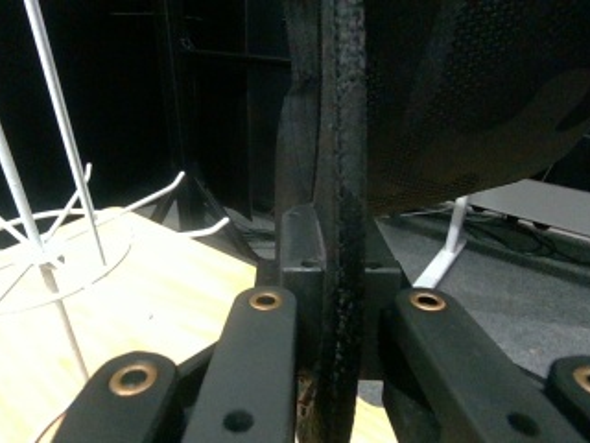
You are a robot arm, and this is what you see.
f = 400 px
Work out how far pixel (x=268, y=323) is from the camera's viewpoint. ~0.067 m
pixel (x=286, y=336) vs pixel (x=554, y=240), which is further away pixel (x=554, y=240)
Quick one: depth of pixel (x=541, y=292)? ~1.513 m
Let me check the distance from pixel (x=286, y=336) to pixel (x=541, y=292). ~1.733 m
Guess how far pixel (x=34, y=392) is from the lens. ~0.370 m
